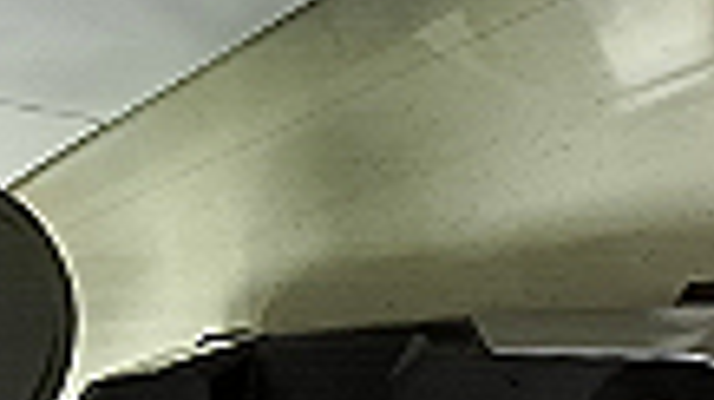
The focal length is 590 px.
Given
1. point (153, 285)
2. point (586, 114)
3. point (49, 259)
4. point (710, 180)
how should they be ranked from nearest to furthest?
point (49, 259) → point (710, 180) → point (586, 114) → point (153, 285)

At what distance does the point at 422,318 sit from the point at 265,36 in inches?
19.36

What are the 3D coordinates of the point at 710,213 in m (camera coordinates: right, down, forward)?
(0.326, 0.012, 0.543)

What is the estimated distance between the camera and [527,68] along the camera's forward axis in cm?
66.4

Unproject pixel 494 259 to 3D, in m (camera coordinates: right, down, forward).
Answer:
(0.155, 0.066, 0.667)

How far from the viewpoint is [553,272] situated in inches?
24.69

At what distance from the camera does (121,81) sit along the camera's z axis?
83.8 centimetres

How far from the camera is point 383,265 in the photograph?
749mm

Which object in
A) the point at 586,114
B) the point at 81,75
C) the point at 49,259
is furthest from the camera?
the point at 81,75

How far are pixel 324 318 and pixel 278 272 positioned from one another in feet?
0.342

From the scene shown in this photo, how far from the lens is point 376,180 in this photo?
2.510 feet

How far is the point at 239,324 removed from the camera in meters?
0.892

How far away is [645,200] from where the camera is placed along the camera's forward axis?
582mm

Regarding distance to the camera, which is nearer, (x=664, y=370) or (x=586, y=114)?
(x=664, y=370)

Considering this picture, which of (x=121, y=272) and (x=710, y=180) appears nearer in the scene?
(x=710, y=180)

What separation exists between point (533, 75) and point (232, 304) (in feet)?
1.793

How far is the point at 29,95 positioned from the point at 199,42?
267mm

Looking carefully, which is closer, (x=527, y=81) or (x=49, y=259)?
(x=49, y=259)

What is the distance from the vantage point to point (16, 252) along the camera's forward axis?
10.10 inches

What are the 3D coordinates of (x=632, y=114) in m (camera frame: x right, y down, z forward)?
(0.280, -0.087, 0.598)

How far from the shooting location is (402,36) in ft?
2.489

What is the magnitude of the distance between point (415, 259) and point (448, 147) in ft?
0.464

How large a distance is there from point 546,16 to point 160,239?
28.40 inches
